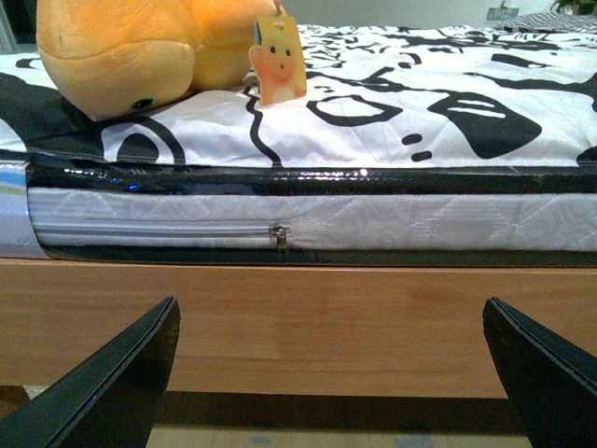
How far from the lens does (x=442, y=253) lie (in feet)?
0.962

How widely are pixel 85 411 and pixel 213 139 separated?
0.231 meters

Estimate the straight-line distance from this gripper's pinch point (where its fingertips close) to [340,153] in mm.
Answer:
191

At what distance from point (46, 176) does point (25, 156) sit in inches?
0.87

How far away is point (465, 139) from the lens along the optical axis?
0.270 m

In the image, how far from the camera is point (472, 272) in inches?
11.51

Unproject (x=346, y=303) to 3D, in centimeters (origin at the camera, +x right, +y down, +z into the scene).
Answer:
(4.0, 6.3, 31.1)

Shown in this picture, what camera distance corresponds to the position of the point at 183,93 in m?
0.303

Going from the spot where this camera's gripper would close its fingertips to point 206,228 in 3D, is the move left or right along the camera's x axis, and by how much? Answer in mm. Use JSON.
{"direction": "left", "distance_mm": 79}

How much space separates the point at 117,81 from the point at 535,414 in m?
0.292

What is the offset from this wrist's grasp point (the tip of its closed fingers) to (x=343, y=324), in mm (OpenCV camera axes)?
(31, 61, 222)

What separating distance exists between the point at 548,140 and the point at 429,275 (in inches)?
5.16

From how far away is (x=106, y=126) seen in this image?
10.98 inches

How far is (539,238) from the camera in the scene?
285 millimetres

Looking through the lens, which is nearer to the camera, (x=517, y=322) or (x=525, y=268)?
(x=517, y=322)

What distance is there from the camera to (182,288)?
0.304 m

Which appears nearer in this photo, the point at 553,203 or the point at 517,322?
the point at 517,322

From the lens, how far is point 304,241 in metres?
0.291

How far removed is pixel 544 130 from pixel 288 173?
194mm

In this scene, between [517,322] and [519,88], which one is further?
[519,88]

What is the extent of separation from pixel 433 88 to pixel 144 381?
34.1 centimetres

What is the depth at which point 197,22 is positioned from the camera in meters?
0.285

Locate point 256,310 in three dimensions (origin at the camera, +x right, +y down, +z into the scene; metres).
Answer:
(-0.036, 0.070, 0.316)

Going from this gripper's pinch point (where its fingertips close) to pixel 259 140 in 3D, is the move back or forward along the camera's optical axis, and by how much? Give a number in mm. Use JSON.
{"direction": "forward", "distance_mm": 173}

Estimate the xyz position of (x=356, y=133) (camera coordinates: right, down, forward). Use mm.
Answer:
(44, -71, 278)
